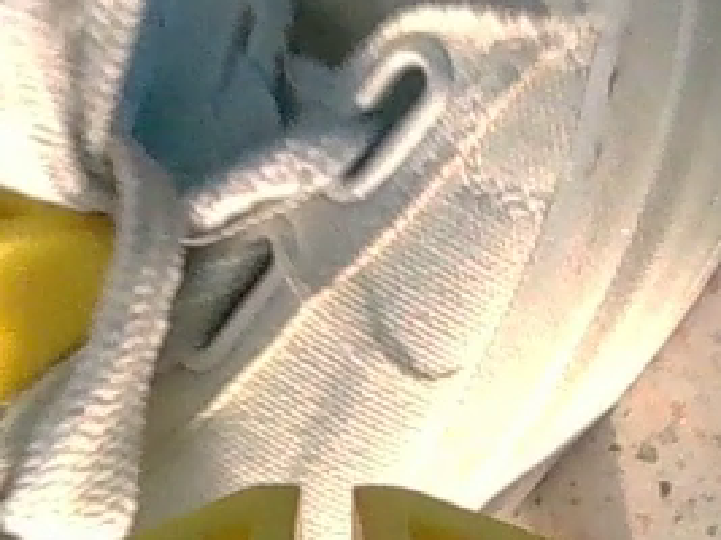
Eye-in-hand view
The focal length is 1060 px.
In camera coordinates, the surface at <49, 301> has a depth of 5.2 inches.
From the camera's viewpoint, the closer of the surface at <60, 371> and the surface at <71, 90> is the surface at <71, 90>.
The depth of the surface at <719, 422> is 6.4 inches.
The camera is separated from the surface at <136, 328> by 4.9 inches.
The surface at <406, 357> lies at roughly 5.5 inches from the camera.
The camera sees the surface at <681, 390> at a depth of 6.5 inches.
